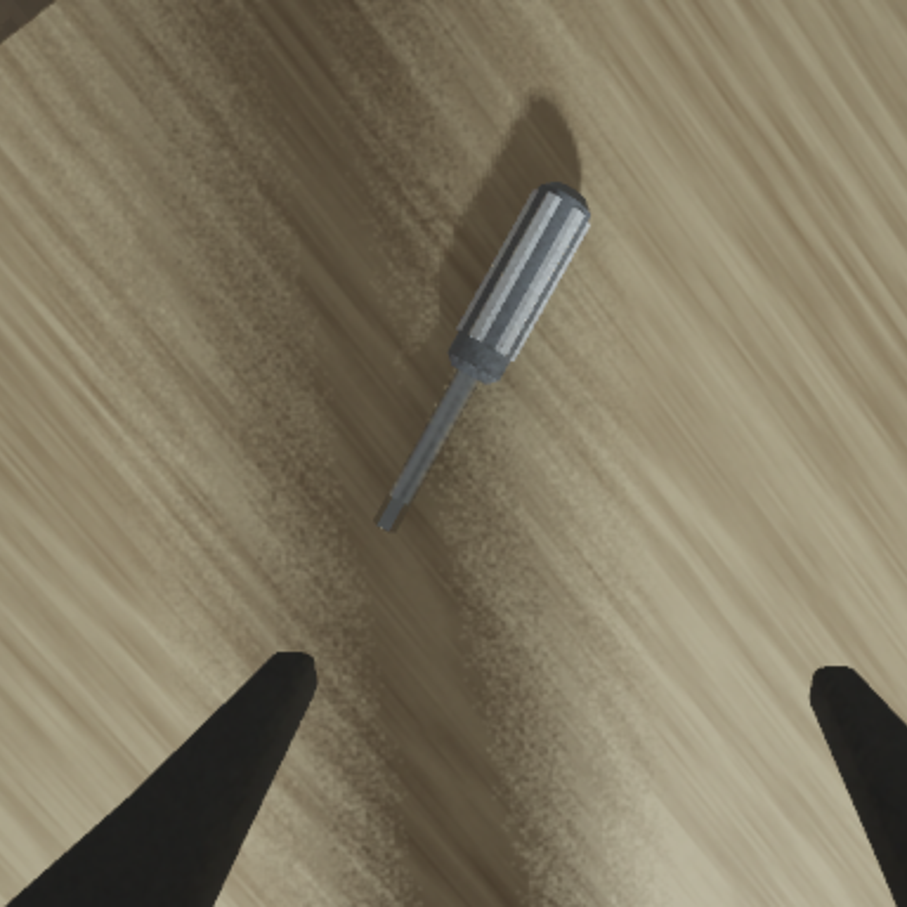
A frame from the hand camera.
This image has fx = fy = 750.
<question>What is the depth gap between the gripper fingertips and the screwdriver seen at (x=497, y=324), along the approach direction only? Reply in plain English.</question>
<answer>Roughly 109 millimeters ahead of the tips.</answer>
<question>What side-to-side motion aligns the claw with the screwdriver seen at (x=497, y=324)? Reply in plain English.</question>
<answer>Estimate: 20 millimeters left.</answer>
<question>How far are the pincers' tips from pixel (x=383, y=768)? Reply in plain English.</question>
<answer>Around 143 millimeters, I'd say.</answer>
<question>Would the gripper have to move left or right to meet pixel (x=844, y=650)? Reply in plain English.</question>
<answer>I'd say right.</answer>
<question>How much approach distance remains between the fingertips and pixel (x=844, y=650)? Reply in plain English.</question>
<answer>Roughly 105 millimeters ahead of the tips.</answer>
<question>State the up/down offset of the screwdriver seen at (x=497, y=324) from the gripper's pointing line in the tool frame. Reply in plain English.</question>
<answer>Nudge it 35 millimeters up.</answer>
